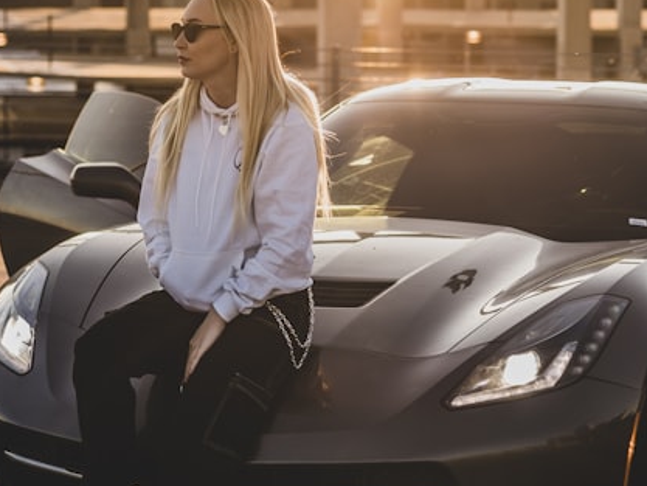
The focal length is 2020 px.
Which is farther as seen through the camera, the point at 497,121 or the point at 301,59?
the point at 301,59

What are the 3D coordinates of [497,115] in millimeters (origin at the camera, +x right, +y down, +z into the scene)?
(586, -429, 6806)

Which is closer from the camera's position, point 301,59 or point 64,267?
point 64,267

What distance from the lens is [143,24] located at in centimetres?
6876

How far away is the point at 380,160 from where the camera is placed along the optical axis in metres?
6.73

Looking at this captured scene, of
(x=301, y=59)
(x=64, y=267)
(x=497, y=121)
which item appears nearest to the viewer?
(x=64, y=267)

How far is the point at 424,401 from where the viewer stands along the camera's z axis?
4.86 m

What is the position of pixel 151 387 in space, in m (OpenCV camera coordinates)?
(-0.42, 0.35, 4.98)

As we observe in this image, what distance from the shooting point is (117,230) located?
6.18 metres

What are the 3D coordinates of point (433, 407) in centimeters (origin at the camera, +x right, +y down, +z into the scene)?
(26, 40, 486)

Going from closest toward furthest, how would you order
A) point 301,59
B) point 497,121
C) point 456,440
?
point 456,440 < point 497,121 < point 301,59

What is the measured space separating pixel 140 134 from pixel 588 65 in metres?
20.6

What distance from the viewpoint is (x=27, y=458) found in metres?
5.19

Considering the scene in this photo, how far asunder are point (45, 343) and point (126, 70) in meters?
47.3

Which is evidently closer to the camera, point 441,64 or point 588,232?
point 588,232

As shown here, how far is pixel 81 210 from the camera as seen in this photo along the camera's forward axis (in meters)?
7.29

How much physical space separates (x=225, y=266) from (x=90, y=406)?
46 cm

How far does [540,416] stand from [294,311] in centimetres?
65

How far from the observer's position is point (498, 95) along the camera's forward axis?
6.97 m

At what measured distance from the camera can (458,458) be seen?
15.7 ft

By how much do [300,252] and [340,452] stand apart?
48cm

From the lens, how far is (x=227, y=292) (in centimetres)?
470

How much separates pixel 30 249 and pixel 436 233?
2.08 m
